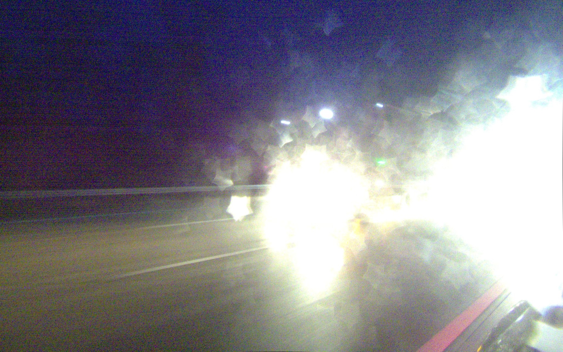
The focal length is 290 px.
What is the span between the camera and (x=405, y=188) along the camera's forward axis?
449 inches

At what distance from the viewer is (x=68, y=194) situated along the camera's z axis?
13.5 metres

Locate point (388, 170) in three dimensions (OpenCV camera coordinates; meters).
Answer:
(4.01, -0.06, 10.51)

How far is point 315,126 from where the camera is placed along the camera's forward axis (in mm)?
9528

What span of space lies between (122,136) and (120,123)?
2228mm

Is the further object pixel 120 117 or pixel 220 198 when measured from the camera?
pixel 120 117

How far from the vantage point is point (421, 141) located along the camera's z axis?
40.1 ft

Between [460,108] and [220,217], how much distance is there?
59796mm

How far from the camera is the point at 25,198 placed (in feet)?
40.6

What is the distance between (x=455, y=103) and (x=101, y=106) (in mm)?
65131

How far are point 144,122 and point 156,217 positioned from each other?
44.8 m

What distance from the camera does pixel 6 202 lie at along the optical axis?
39.4ft

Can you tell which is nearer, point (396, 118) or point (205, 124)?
point (396, 118)

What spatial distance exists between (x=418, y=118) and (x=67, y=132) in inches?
1739

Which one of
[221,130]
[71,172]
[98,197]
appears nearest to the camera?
[98,197]

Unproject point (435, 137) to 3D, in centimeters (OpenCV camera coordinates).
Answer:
(710, -153, 1308)

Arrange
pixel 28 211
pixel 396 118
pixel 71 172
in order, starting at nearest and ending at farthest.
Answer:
pixel 396 118
pixel 28 211
pixel 71 172

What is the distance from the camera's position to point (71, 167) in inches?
1181

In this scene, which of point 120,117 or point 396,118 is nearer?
point 396,118

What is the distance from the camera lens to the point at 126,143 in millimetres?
48445

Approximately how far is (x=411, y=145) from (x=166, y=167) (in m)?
39.3

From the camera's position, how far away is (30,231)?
7599 mm

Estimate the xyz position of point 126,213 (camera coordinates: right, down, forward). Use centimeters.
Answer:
(-581, 150, 1116)
